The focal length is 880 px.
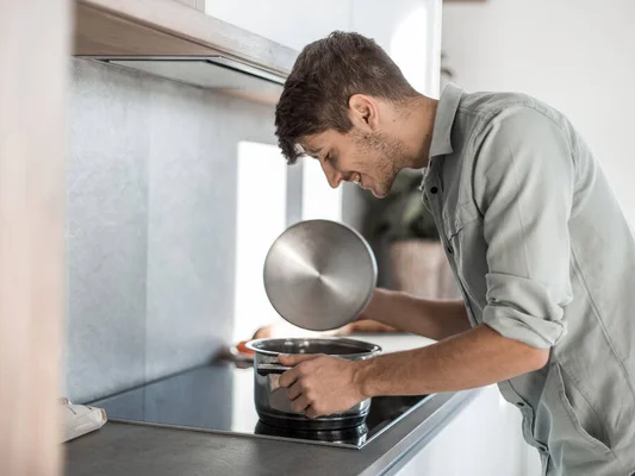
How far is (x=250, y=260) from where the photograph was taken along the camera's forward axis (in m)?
2.28

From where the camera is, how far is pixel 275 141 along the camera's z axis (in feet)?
7.82

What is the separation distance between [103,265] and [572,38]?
6.87ft

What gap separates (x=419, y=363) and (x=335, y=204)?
151 centimetres

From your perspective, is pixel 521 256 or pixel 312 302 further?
pixel 312 302

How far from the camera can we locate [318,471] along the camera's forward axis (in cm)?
119

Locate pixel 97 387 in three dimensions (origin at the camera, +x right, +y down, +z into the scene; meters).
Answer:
(-0.42, 0.28, 1.68)

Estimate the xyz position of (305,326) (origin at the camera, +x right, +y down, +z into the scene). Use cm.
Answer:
(-2, 17, 166)

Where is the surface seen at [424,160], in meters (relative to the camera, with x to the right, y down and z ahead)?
(0.17, -0.12, 1.37)

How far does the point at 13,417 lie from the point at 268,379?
38.9 inches

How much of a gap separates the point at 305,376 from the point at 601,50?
87.4 inches

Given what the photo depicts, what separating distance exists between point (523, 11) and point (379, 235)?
0.97 m

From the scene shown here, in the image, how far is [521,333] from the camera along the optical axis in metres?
1.14

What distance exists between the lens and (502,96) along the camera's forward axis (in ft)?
4.05

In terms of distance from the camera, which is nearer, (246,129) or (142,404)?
(142,404)

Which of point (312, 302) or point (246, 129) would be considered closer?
point (312, 302)

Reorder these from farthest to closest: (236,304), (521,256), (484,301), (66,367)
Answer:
(236,304) > (66,367) > (484,301) > (521,256)

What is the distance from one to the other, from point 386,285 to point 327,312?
1.33 metres

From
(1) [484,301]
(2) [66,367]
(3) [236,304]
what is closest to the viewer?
(1) [484,301]

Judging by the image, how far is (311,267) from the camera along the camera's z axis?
1.69 meters

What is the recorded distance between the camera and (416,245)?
9.36 ft

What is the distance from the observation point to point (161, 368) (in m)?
1.91

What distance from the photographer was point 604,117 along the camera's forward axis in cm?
310
